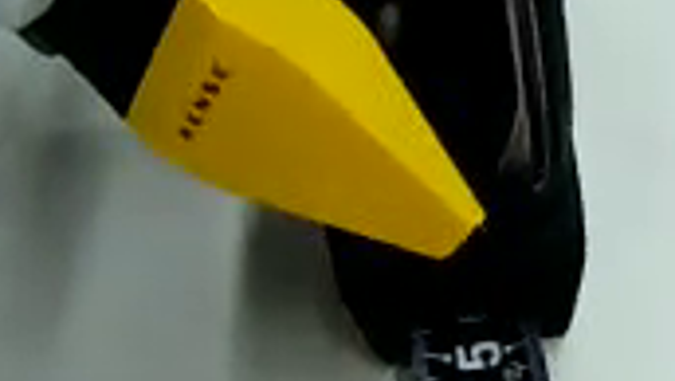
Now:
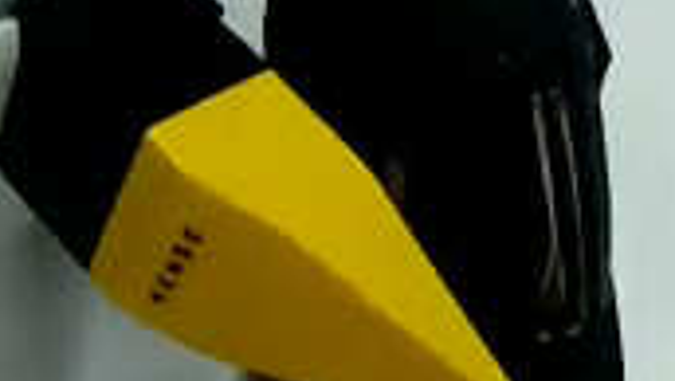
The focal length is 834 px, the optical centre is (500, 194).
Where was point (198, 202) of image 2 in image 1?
[226, 40]
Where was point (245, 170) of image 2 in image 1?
[266, 17]
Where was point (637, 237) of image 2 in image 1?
[601, 138]
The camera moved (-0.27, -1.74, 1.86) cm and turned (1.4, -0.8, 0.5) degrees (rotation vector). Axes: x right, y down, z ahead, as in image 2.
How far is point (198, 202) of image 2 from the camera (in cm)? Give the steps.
In image 1: (226, 40)
Lens distortion: too large to triangulate
Depth ≈ 8.1 cm
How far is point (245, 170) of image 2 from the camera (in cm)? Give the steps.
In image 1: (266, 17)
Lens distortion: too large to triangulate
Depth ≈ 8.3 cm
